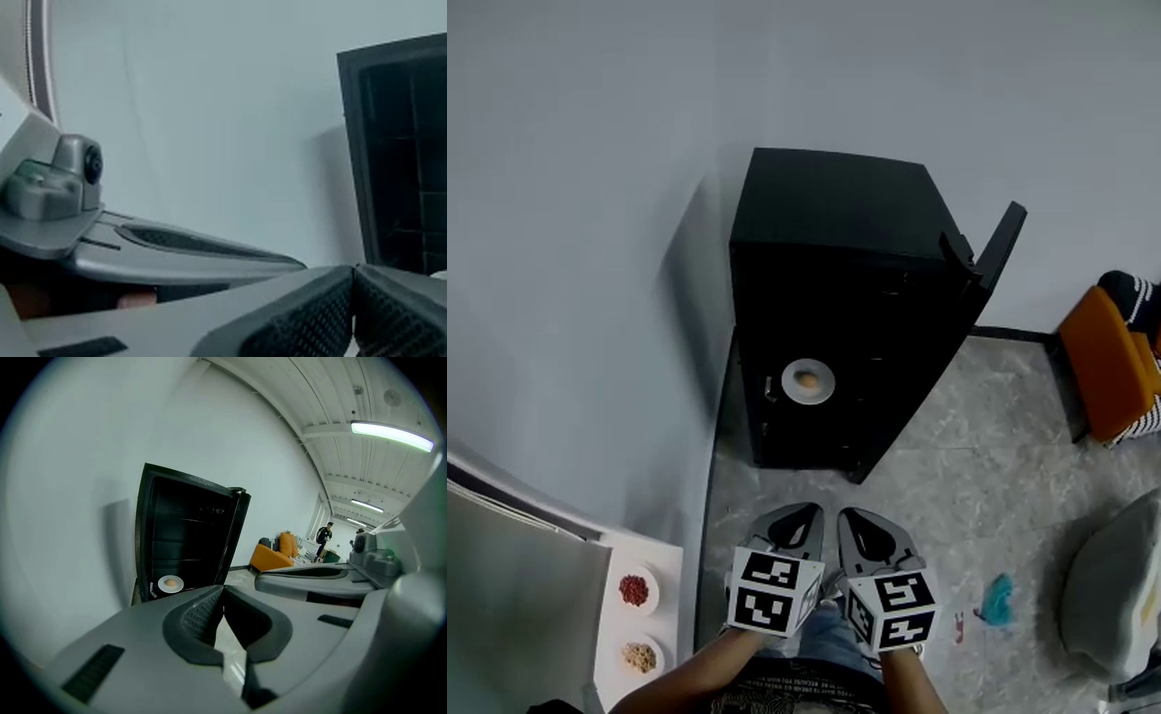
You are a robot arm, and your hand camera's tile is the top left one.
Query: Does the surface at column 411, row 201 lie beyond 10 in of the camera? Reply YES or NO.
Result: YES
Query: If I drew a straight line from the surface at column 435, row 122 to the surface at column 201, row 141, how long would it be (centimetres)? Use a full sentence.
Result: The real-world distance between the surface at column 435, row 122 and the surface at column 201, row 141 is approximately 56.6 cm.
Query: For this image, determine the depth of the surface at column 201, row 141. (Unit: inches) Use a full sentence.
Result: In this image, the depth of the surface at column 201, row 141 is roughly 18.2 in.
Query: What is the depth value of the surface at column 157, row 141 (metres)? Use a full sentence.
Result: Looking through the camera, the surface at column 157, row 141 is about 0.419 m away.
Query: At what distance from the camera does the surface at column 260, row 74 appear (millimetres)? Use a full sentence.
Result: In camera coordinates, the surface at column 260, row 74 has a depth of 513 mm.
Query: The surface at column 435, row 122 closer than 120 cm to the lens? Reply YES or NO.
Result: YES
